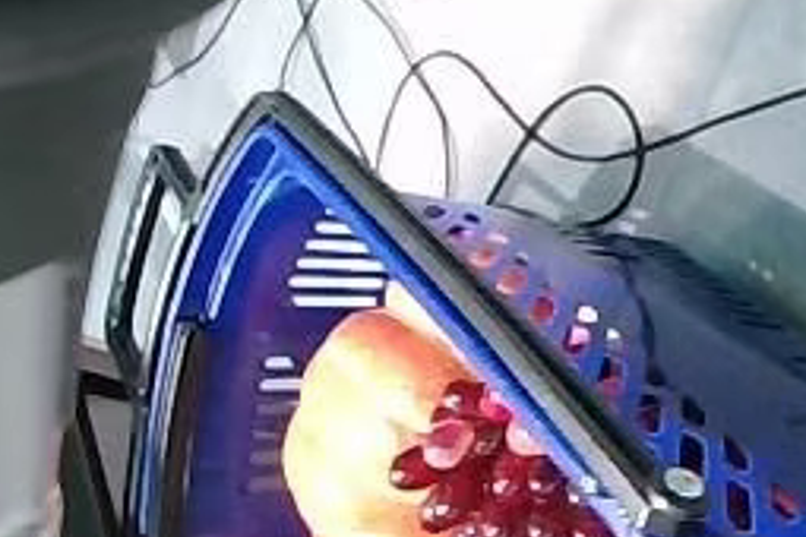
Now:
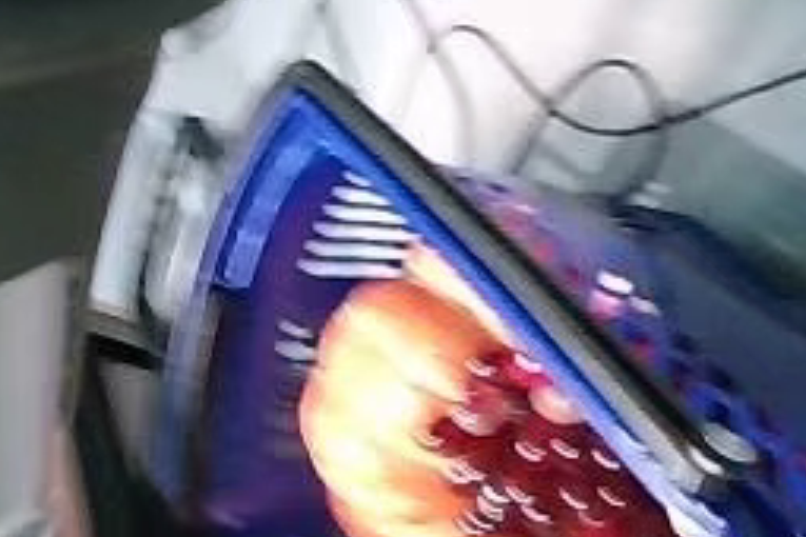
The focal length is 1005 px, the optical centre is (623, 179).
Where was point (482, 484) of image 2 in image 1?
[453, 520]
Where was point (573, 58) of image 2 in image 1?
[553, 84]
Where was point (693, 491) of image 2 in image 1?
[647, 530]
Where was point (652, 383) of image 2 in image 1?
[610, 420]
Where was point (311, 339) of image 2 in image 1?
[295, 370]
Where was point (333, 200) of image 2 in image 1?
[310, 235]
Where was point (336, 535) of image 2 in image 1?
out of view
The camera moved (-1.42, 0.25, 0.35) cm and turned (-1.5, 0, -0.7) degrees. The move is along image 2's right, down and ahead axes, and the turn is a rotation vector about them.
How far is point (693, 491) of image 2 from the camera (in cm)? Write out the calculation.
Match in image 1: (647, 530)
Lens distortion: small
Corrected for the turn = (647, 530) rotated by (1.5, 0, 0.7) degrees = (643, 501)
Disparity in x = 643 − 693 = -50 px
Pixels from centre = 643 − 623 = 20 px
Depth = (focal length × move right − pixels from centre × move ahead) ÷ disparity = (1005 × (-1.42) − 20 × 0.35) ÷ (-50) = (-1427.1 − 7) ÷ (-50) = -1434.1 ÷ (-50) = 28.7 cm
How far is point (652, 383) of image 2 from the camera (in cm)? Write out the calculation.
Match in image 1: (610, 420)
Lens distortion: small
Corrected for the turn = (610, 420) rotated by (1.5, 0, 0.7) degrees = (607, 392)
Disparity in x = 607 − 652 = -45 px
Pixels from centre = 607 − 623 = -16 px
Depth = (focal length × move right − pixels from centre × move ahead) ÷ disparity = (1005 × (-1.42) − (-16) × 0.35) ÷ (-45) = (-1427.1 − (-5.6)) ÷ (-45) = -1421.5 ÷ (-45) = 31.6 cm
